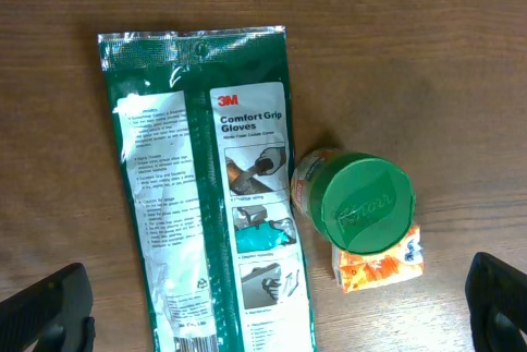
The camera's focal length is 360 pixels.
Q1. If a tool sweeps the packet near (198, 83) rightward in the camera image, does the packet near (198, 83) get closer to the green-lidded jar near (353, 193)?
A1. yes

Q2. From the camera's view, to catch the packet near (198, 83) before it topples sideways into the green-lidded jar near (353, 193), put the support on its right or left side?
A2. right

